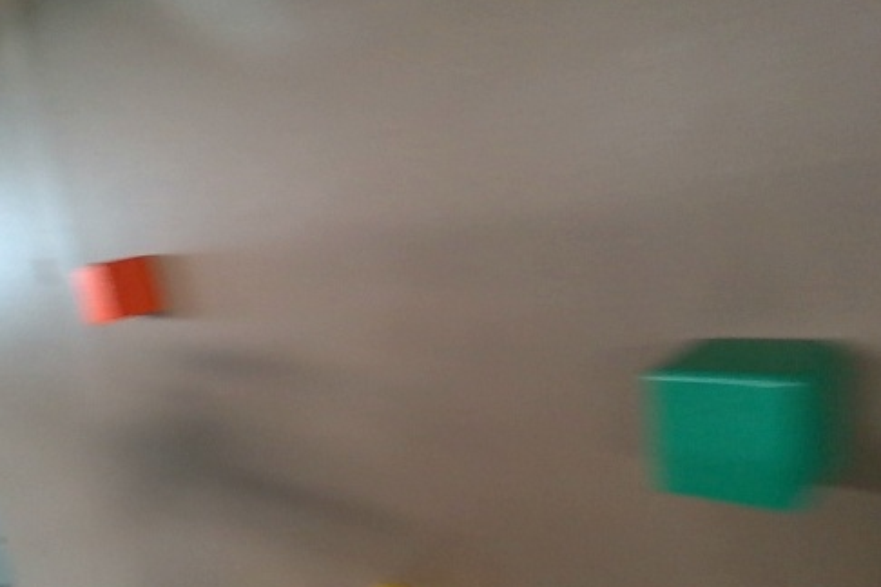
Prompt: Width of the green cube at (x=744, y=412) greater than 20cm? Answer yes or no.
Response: no

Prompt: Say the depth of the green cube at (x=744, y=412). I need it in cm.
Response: 23.4cm

